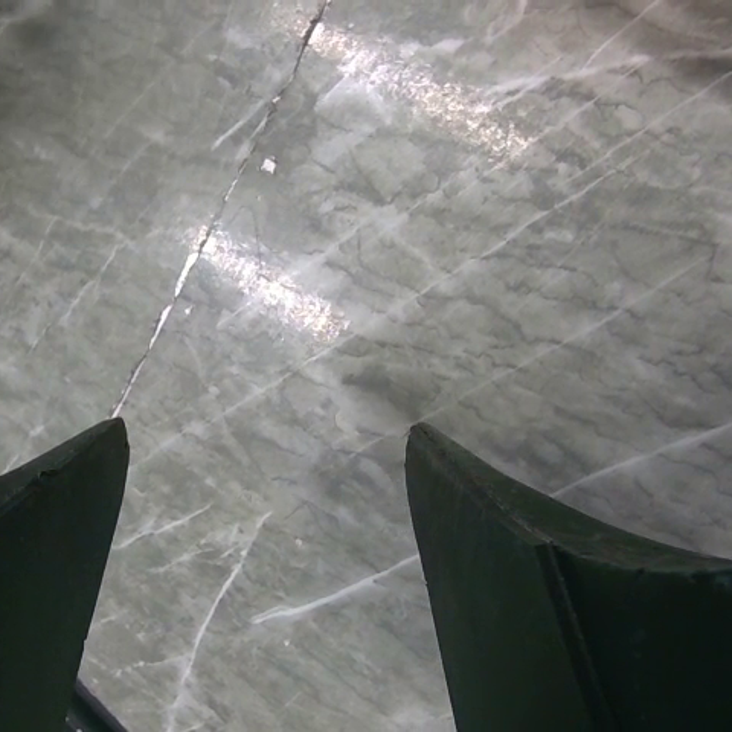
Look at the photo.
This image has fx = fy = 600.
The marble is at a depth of 0.206 meters.
